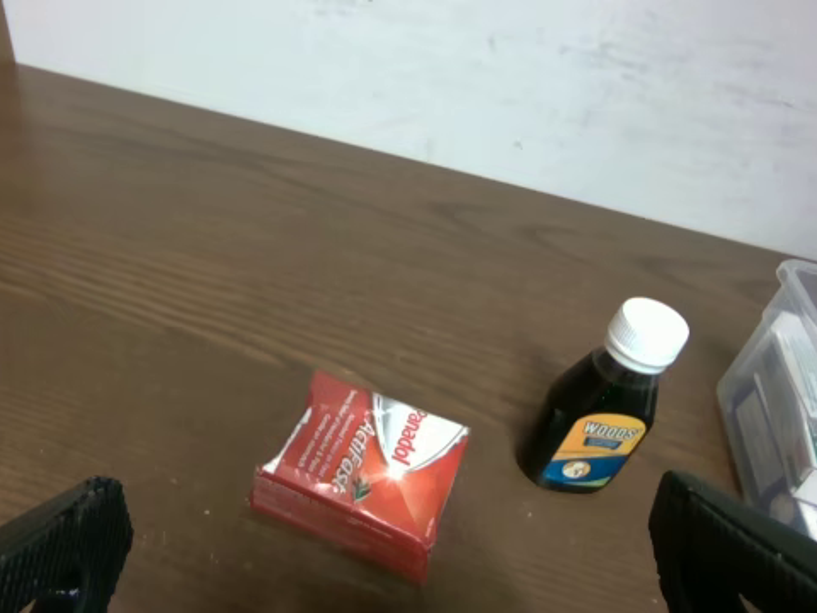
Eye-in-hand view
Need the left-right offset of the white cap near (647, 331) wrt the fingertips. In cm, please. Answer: right: 11.5 centimetres
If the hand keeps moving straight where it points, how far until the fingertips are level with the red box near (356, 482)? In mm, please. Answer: around 113 millimetres
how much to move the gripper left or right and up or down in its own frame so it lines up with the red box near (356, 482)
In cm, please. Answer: left: 0.8 centimetres, down: 10.3 centimetres
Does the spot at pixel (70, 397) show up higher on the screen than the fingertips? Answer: yes
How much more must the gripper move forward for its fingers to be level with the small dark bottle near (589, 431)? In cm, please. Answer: around 14.2 centimetres
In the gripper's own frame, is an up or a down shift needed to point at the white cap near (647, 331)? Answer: down
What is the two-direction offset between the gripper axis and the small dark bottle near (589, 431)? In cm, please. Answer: right: 10.3 centimetres, down: 9.8 centimetres
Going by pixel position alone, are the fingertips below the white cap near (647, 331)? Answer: yes
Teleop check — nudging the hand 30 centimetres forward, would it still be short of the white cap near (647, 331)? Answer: no
